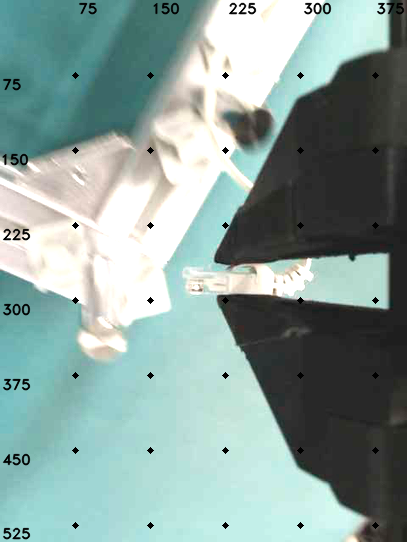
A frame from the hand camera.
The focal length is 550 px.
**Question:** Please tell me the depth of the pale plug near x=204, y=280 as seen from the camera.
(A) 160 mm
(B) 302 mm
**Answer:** A

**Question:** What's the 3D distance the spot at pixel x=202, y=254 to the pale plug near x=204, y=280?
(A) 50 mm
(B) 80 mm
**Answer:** B

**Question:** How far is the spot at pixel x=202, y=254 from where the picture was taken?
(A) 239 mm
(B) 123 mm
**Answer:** A

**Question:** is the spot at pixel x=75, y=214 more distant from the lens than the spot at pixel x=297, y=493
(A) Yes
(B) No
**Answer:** B

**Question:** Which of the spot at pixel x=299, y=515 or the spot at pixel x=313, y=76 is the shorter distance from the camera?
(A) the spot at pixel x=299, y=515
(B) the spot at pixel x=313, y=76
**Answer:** B

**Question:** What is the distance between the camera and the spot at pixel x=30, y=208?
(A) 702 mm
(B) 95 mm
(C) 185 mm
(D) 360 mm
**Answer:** C

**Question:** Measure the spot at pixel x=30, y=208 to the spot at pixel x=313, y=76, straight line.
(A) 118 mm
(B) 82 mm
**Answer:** A

